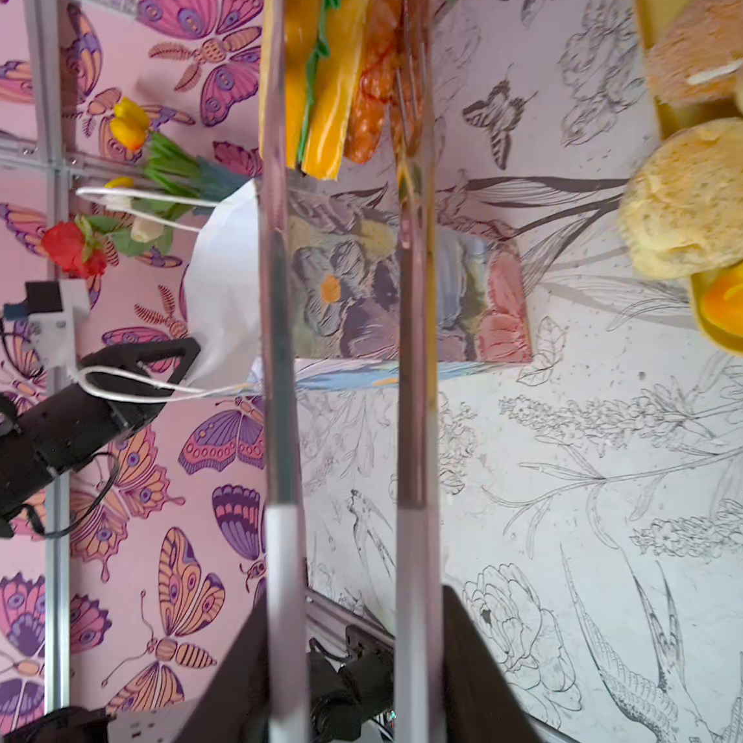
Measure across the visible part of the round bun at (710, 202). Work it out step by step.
Actual span ≈ 7.9 cm
Opposite edges: (686, 129), (731, 264)
Apparent span = √((731 - 686)² + (264 - 129)²) = 142 px
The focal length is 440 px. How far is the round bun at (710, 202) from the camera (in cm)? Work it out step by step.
Distance = focal length × actual span / apparent span = 440 × 7.9 / 142 = 24.5 cm
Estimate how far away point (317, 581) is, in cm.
78.8
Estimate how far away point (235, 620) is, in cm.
81.1
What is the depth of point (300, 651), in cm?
7.2
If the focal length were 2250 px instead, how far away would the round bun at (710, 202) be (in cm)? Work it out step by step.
Distance = focal length × actual span / apparent span = 2250 × 7.9 / 142 = 125.2 cm
